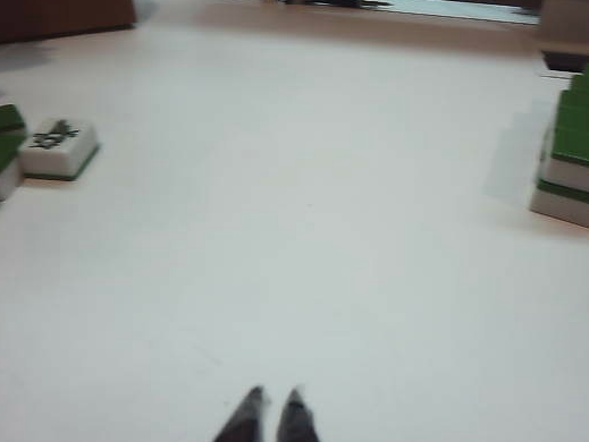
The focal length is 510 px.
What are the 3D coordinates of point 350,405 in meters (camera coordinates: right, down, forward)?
(0.024, 0.079, 0.222)

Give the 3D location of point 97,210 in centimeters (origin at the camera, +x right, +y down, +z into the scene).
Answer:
(-12.0, -0.7, 32.2)

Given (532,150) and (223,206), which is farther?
(532,150)

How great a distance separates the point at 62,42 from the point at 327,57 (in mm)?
265

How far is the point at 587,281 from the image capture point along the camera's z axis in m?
0.279

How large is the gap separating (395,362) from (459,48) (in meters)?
0.414

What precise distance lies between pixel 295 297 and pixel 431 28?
0.441 metres

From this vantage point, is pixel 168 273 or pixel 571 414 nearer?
pixel 571 414

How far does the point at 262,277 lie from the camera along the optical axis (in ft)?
0.917

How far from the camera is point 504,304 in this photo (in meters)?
0.266

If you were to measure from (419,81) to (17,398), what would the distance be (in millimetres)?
398

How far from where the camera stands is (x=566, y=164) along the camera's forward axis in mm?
299

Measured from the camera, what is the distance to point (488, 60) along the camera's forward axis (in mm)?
517

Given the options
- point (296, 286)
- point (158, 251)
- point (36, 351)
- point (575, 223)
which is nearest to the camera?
point (36, 351)

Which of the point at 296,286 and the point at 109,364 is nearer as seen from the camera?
the point at 109,364

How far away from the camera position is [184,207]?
0.325 m

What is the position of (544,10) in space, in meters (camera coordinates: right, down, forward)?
(0.272, -0.230, 0.544)

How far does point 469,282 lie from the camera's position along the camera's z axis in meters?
0.277

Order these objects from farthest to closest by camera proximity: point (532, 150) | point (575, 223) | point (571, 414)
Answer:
point (532, 150) > point (575, 223) > point (571, 414)

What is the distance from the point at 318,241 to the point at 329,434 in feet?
0.383

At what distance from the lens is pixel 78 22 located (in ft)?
1.753

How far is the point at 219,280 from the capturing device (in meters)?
0.278

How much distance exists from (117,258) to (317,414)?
14.1cm
